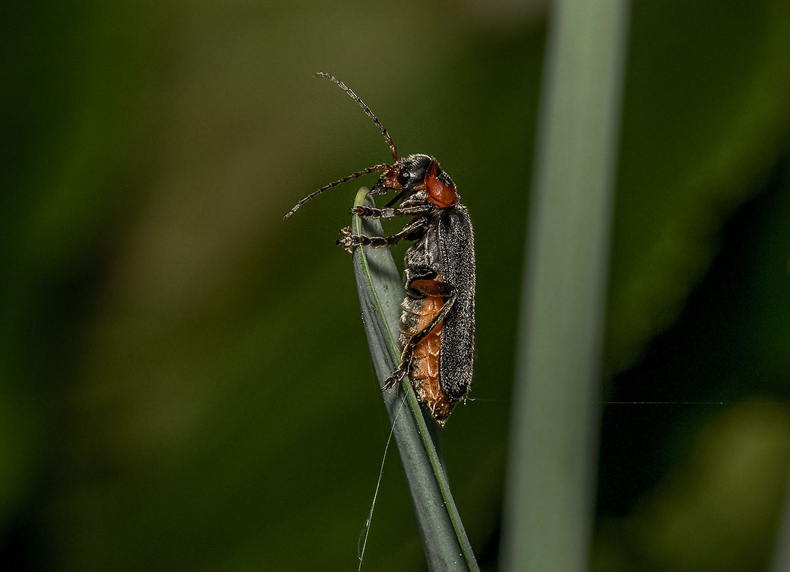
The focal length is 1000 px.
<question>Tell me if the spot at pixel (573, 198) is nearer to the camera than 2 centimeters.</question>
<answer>No</answer>
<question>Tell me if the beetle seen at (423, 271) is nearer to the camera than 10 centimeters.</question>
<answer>Yes</answer>
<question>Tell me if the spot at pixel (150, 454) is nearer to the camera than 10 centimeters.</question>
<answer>Yes</answer>
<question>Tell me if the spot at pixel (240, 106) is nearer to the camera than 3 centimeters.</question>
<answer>No</answer>
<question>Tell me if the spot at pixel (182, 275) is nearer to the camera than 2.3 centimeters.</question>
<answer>No</answer>
